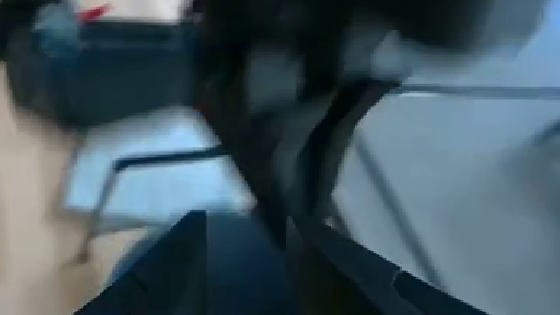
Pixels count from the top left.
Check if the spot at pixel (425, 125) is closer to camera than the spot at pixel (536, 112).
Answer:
Yes.
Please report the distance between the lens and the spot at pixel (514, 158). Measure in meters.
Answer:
Around 2.72m.
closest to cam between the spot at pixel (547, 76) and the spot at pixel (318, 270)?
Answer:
The spot at pixel (318, 270).
